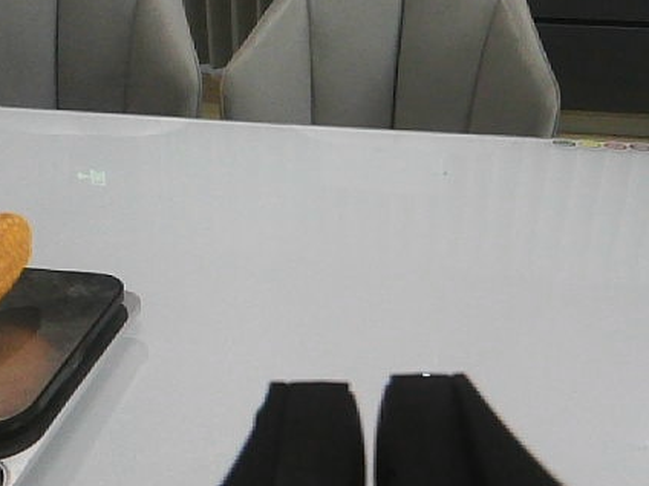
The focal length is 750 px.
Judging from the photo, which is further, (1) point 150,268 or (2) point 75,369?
(1) point 150,268

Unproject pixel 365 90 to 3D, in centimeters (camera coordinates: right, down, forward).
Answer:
(6.2, -23.3, 114.5)

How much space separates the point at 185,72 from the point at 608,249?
2.244 ft

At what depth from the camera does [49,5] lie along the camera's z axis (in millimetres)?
1184

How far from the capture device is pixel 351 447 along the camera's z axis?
0.312 feet

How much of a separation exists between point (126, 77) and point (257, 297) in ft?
2.408

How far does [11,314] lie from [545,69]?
2.577 ft

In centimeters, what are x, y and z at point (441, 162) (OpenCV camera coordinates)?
(12.1, -8.3, 77.1)

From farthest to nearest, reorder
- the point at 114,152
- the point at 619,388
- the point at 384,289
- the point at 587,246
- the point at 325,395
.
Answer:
1. the point at 114,152
2. the point at 587,246
3. the point at 384,289
4. the point at 619,388
5. the point at 325,395

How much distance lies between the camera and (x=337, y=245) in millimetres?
595

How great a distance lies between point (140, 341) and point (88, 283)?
0.047 m

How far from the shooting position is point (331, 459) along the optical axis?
9.2 cm

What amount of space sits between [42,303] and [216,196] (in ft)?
0.871

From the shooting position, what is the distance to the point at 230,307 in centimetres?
50.6

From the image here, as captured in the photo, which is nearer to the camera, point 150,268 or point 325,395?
point 325,395

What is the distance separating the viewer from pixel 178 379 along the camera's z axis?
433 millimetres

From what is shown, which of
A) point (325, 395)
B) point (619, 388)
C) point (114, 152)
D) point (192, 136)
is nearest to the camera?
point (325, 395)

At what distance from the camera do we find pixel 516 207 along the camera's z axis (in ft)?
2.201

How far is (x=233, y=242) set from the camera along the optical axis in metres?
0.598

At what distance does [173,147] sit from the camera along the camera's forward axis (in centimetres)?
80.1

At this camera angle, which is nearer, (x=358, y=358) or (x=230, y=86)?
(x=358, y=358)

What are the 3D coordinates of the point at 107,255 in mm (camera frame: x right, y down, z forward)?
(-162, 10, 573)

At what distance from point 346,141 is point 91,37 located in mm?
544
